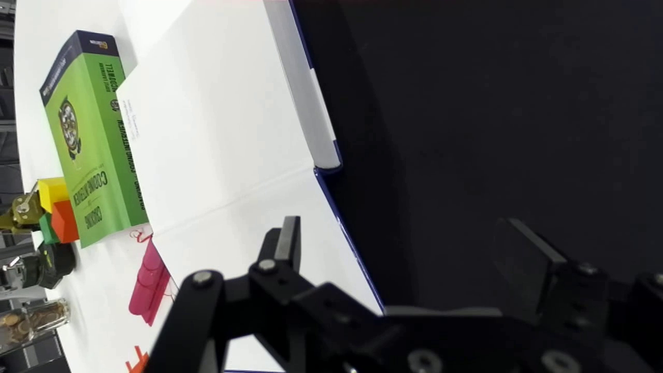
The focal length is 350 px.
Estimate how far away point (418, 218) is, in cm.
24.8
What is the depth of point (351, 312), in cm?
8.8
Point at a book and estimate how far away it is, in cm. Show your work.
Location: (86, 74)
Opposite edges: (70, 37), (120, 230)
Size in the image = sqrt((120 - 70)^2 + (230 - 37)^2) = 199 px
Actual size ≈ 25.2 cm
Distance = focal length * actual size / size in the image = 350 * 25.2 / 199 = 44.3 cm
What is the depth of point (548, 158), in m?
0.20
